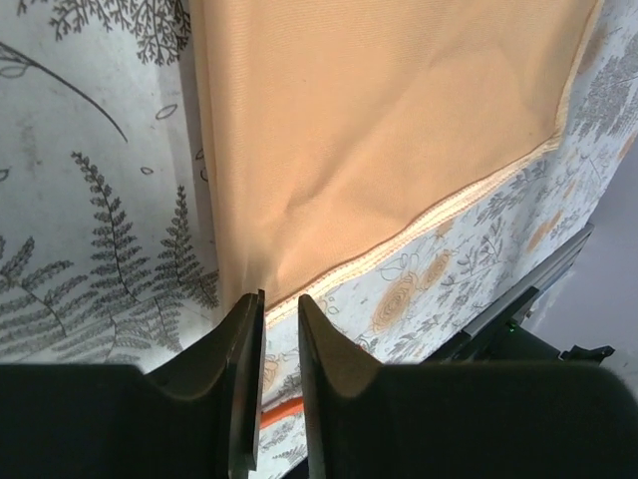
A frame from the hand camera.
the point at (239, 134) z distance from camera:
11 centimeters
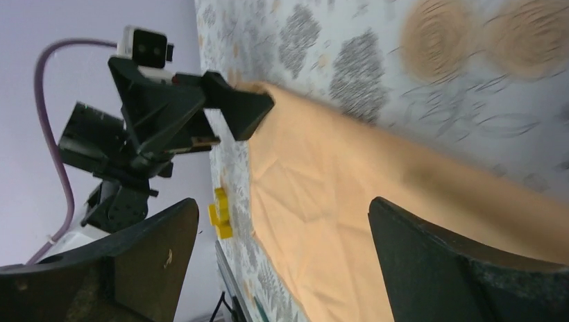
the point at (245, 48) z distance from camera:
38 centimeters
